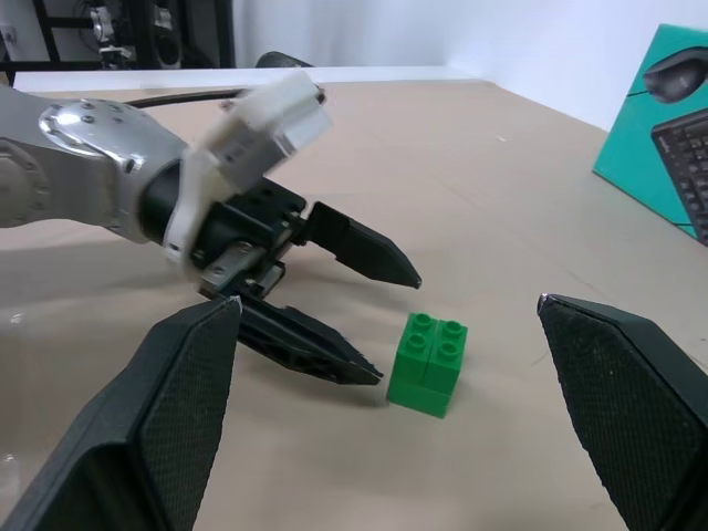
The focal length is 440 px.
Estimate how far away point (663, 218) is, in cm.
43.3
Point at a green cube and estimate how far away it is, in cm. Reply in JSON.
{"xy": [430, 362], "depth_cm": 19.5}
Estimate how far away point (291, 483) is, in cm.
17.9
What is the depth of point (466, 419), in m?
0.216
